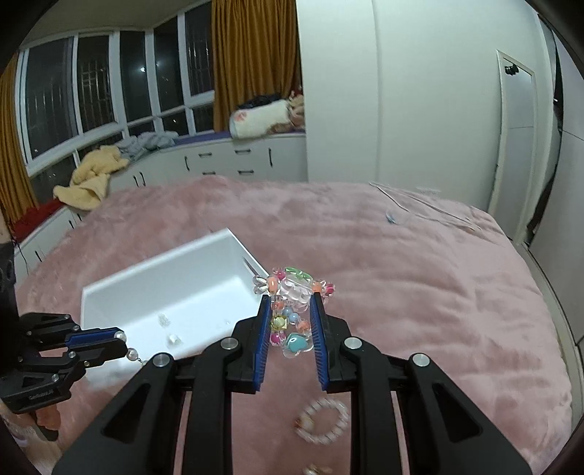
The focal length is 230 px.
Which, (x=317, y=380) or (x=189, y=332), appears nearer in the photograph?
(x=317, y=380)

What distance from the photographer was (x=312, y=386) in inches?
9.88

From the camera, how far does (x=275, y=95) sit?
1559mm

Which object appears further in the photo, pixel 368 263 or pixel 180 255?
pixel 368 263

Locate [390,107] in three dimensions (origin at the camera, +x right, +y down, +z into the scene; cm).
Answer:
(50.2, -69.7, 92.0)

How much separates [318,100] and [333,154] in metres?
0.305

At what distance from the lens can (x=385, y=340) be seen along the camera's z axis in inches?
11.23

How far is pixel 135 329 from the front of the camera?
307mm

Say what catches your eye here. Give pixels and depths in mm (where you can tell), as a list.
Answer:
- pink blanket (420, 292): 341 mm
- colourful beaded bracelet (292, 292)
- thin chain (432, 208)
- box (110, 285): 263 mm
- pale beaded bracelet (323, 420)

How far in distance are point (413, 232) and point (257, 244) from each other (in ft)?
1.174

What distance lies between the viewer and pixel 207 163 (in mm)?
1692

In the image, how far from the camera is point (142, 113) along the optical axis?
190.3 centimetres

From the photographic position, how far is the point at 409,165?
1.080m

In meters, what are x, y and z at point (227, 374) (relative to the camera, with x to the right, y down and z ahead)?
(-0.022, 0.045, 0.066)

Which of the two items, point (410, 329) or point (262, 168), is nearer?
point (410, 329)

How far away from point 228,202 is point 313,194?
10.12 inches

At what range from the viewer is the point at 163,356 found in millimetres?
66

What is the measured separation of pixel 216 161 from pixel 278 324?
1.808 m
